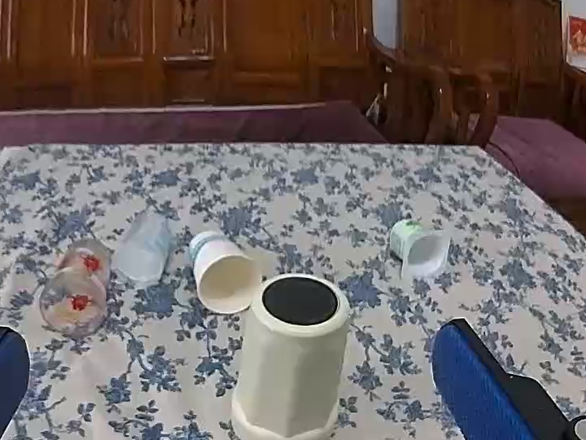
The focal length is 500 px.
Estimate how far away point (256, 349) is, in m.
0.33
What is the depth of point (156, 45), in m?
1.53
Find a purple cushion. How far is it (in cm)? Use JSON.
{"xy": [557, 164], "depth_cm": 116.6}
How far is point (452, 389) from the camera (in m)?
0.10
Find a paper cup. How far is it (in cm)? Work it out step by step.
Location: (226, 278)
Edges: (194, 276), (257, 265)
Size in pixels = √((257 − 194)² + (276 − 265)²) = 64 px
Actual size ≈ 6.7 cm
Depth = focal length × actual size ÷ size in pixels = 500 × 6.7 ÷ 64 = 52.3 cm
